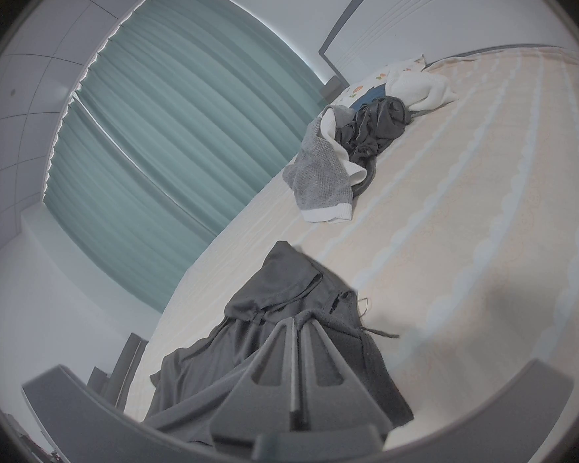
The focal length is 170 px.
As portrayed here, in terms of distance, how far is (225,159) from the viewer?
1379mm

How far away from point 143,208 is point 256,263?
70.18 inches

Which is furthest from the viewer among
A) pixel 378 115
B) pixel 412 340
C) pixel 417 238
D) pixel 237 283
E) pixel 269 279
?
pixel 237 283

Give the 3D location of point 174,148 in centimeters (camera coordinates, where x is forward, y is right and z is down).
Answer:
(125.2, -101.7, -73.4)

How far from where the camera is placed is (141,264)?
1.668 m

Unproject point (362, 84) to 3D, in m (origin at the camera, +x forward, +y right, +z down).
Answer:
(0.519, 0.290, -0.588)

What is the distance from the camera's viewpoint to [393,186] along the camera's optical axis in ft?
0.699

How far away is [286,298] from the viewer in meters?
0.196

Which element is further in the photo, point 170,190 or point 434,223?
point 170,190

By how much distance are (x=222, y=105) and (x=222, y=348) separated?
1.619 m

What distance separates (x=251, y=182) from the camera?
4.913 feet

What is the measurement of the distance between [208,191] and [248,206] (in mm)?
661

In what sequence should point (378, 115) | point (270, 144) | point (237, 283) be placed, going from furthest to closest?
1. point (270, 144)
2. point (237, 283)
3. point (378, 115)

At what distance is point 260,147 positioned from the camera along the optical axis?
4.526ft

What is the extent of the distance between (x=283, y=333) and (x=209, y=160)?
63.20 inches

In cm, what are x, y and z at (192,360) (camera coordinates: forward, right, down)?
(27.3, -20.0, 26.4)

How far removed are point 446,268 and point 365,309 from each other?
0.076m

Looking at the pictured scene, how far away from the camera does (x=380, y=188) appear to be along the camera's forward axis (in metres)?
0.232

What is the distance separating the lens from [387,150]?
0.951 ft

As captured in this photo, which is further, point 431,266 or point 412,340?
point 431,266

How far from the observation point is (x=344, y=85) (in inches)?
37.85

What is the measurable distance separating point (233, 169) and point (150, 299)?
2.107 meters

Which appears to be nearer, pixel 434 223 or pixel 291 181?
pixel 434 223
